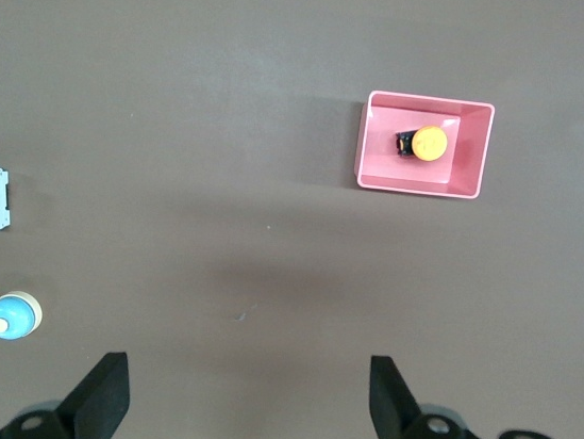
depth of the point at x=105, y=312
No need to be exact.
57cm
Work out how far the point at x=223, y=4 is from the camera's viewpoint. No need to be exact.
50cm
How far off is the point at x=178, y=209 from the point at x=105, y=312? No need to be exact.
18cm
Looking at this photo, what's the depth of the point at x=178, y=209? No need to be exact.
55cm
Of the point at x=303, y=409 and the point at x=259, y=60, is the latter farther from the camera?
no
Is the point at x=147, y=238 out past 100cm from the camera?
no
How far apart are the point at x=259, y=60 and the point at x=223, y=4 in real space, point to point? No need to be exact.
8cm
